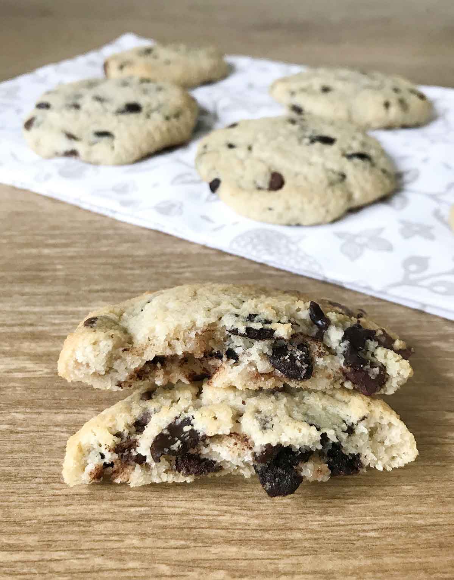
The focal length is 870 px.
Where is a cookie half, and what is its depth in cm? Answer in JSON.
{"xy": [237, 436], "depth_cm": 18.5}
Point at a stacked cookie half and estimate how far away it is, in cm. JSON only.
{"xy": [235, 388], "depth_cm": 19.2}
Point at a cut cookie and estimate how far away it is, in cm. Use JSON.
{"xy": [235, 342], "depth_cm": 18.7}
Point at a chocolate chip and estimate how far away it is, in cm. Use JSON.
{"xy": [359, 363], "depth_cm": 18.9}
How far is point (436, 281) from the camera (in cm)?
25.0
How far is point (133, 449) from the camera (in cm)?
18.7
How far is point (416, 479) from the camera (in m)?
0.192
